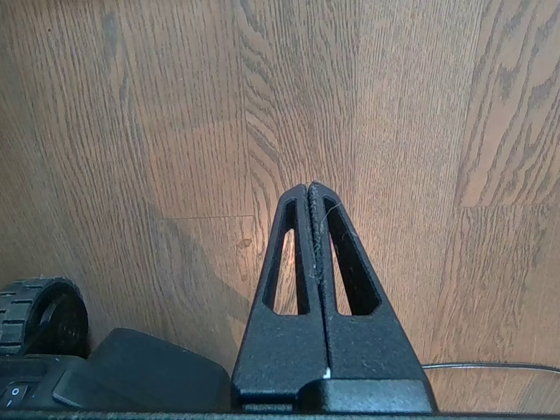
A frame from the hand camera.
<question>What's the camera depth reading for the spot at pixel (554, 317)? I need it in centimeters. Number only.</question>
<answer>53.3</answer>
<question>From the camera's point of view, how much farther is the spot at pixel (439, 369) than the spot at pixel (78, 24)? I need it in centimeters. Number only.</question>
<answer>17.3</answer>
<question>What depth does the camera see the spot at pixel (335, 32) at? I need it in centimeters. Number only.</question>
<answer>39.0</answer>
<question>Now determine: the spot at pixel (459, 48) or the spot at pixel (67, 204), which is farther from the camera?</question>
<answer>spot at pixel (67, 204)</answer>
